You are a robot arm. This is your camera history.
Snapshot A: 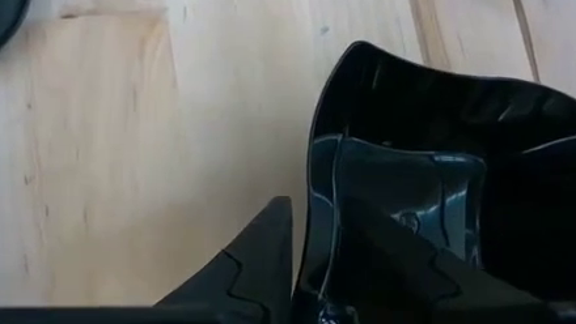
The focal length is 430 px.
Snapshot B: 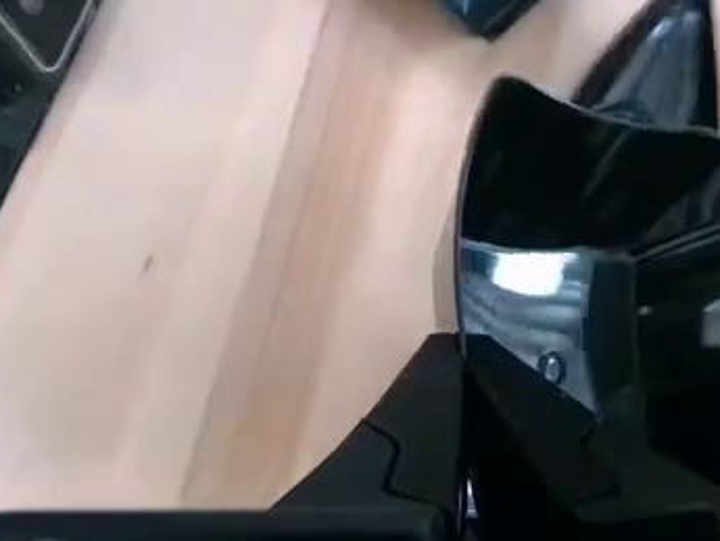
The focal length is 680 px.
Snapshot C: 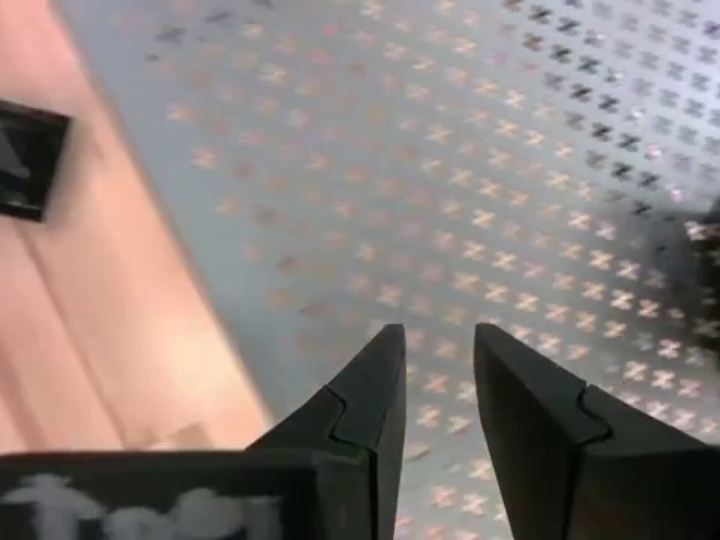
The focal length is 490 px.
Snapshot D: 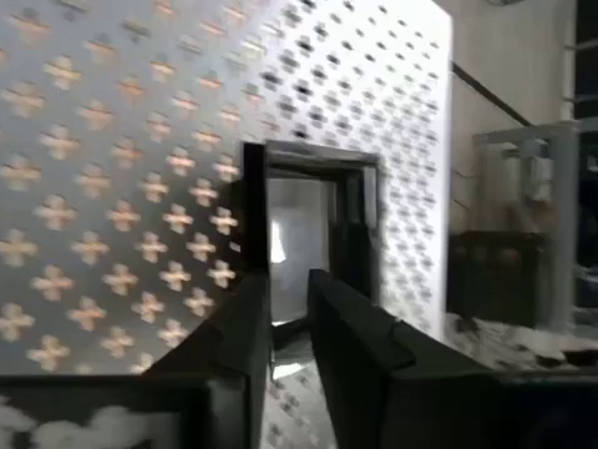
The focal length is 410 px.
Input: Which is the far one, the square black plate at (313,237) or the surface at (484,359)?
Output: the surface at (484,359)
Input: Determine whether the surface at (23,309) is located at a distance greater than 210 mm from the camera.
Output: no
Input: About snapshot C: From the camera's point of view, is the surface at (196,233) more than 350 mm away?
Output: no
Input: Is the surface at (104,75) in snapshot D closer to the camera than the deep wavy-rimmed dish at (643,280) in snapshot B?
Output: yes
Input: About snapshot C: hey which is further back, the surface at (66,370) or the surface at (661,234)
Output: the surface at (66,370)
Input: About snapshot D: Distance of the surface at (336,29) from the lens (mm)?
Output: 160 mm
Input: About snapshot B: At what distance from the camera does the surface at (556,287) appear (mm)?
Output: 148 mm
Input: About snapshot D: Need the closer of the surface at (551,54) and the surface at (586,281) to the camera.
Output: the surface at (586,281)
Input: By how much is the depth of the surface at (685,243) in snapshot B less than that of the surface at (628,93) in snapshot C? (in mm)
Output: 27 mm
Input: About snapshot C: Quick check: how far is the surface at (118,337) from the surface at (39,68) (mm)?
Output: 164 mm
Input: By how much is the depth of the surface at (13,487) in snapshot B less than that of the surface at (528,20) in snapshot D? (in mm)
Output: 3071 mm
